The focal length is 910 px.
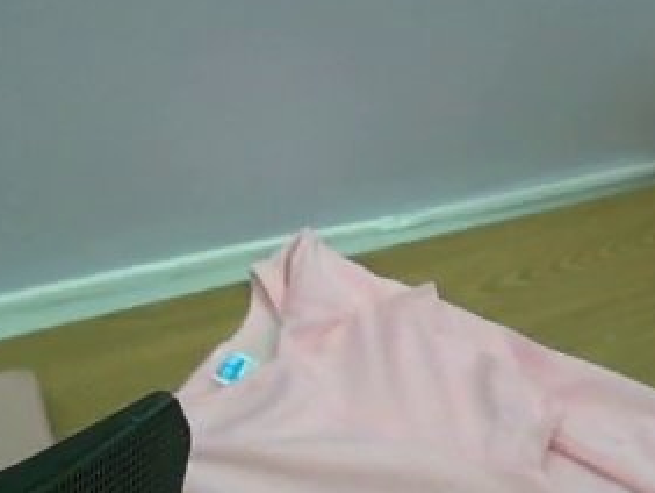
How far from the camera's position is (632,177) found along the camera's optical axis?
78.6cm

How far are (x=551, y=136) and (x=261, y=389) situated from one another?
0.327 metres

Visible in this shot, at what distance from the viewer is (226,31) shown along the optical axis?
56.1 cm

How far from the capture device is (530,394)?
605 mm

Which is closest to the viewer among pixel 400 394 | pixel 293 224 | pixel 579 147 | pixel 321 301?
pixel 400 394

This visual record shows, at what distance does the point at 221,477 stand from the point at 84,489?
0.443 metres

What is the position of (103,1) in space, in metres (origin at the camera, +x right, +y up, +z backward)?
(-0.118, 0.131, -0.521)

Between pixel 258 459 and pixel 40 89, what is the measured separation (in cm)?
24.5

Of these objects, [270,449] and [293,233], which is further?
[293,233]

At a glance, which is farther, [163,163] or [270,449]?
[163,163]

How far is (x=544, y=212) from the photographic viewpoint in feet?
2.438

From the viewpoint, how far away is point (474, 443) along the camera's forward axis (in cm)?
57.6

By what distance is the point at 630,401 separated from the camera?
60.7 centimetres

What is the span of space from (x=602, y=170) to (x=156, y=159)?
392mm

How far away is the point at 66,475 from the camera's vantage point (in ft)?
0.368

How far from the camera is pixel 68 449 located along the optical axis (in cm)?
12.2

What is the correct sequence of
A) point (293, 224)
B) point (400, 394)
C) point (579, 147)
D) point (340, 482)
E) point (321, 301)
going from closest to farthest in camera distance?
point (340, 482), point (400, 394), point (321, 301), point (293, 224), point (579, 147)

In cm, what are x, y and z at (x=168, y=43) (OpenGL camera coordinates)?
(-8.9, 11.6, -55.2)

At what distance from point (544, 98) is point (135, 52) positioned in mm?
319

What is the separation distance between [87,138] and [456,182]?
0.953 feet

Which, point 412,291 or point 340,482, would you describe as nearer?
point 340,482

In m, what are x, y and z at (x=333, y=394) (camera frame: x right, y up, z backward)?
(0.005, -0.096, -0.591)

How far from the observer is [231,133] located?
616 millimetres
